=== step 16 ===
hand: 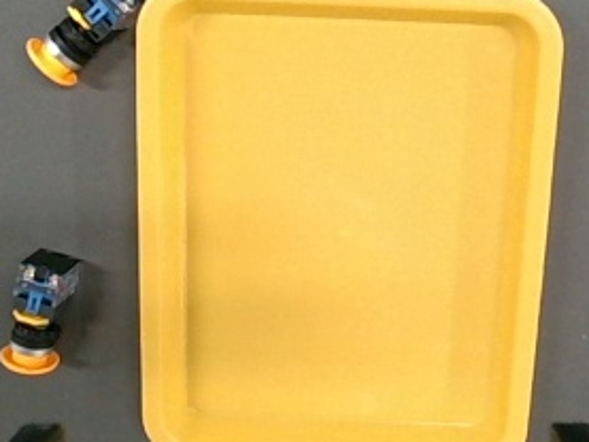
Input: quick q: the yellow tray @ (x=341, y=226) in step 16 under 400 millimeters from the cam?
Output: No
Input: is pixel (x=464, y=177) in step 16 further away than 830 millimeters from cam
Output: No
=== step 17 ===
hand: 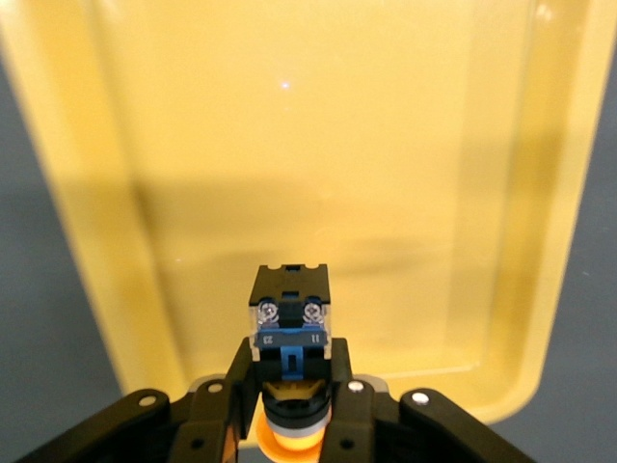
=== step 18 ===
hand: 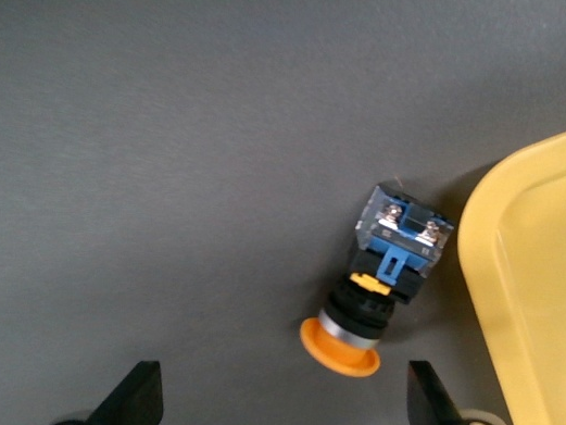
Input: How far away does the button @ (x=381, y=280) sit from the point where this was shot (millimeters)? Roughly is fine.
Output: 171 millimeters
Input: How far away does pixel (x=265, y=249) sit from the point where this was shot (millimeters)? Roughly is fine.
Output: 204 millimeters
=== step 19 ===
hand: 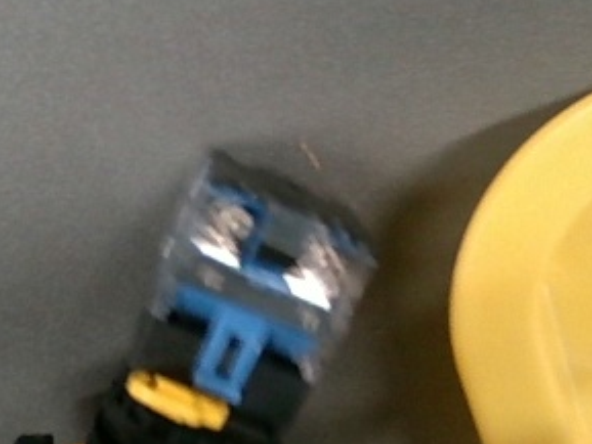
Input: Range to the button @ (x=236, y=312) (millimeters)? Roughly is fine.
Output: 134 millimeters
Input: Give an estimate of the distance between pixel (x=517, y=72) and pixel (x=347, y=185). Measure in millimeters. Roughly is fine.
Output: 38 millimeters
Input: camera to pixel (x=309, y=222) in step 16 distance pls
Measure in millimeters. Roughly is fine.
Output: 568 millimeters
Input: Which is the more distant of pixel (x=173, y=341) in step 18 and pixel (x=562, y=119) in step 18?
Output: Pixel (x=173, y=341) in step 18
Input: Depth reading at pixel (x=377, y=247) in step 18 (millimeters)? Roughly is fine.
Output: 170 millimeters
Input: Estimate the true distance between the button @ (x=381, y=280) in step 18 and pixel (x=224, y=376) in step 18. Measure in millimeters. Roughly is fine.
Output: 104 millimeters
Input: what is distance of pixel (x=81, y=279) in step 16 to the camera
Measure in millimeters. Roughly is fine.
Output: 596 millimeters
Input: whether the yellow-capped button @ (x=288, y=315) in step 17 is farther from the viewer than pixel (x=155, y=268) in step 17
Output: No
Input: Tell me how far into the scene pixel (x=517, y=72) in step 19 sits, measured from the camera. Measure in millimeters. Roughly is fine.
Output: 158 millimeters
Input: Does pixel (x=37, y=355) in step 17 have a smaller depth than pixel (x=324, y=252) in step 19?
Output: No
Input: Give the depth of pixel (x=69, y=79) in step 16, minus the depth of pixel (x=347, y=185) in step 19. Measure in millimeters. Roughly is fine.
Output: 377 millimeters
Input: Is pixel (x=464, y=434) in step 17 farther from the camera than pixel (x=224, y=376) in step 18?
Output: No
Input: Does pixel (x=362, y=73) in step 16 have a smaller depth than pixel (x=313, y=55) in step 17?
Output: No
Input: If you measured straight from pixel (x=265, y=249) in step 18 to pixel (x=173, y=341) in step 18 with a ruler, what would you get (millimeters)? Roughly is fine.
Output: 70 millimeters
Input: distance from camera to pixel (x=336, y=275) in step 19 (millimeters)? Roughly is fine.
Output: 136 millimeters
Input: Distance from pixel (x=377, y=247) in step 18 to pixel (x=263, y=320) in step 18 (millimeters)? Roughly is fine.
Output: 75 millimeters
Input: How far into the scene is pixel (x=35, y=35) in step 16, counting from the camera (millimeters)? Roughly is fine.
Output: 549 millimeters
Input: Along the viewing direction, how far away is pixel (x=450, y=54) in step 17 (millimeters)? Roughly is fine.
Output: 191 millimeters
